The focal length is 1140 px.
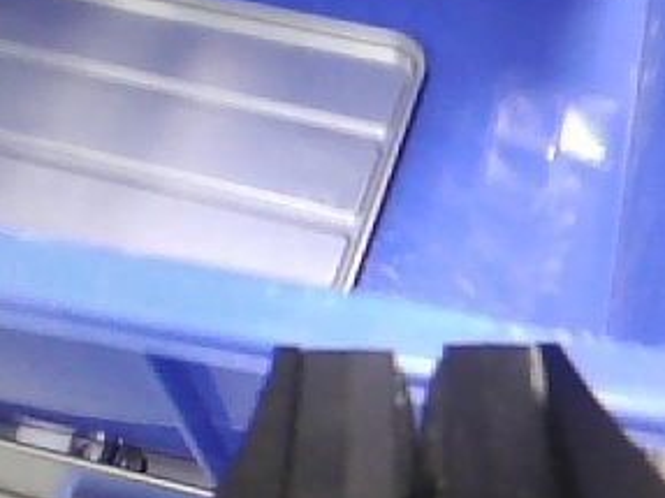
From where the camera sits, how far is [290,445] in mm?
101

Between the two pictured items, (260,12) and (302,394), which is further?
(260,12)

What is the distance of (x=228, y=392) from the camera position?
0.333 meters

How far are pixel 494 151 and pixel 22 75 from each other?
0.210 m

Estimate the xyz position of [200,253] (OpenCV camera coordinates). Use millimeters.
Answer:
(-51, 1, 453)

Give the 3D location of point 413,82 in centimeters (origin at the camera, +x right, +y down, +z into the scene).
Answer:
(3.5, -7.2, 48.8)

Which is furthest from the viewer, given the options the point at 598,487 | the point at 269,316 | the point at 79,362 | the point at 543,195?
the point at 543,195

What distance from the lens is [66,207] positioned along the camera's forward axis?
46.9 cm

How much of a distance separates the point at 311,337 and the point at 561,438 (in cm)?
16.2

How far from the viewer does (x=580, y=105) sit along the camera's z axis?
0.478 metres

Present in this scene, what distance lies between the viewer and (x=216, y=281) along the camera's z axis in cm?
26.8

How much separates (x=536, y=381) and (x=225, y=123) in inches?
15.36

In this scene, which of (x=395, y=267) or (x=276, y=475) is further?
(x=395, y=267)

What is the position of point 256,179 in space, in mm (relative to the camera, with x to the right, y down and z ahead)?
(-31, -29, 471)

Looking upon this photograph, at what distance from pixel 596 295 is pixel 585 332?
1.7cm

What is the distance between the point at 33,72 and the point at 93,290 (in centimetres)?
26.6

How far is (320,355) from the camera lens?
0.366 feet

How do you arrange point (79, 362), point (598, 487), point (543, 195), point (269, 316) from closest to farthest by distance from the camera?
point (598, 487), point (269, 316), point (79, 362), point (543, 195)

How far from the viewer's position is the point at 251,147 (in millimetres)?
479

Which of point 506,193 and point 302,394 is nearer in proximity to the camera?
point 302,394

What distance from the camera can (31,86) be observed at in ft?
1.653

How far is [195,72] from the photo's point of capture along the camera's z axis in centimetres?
50.1
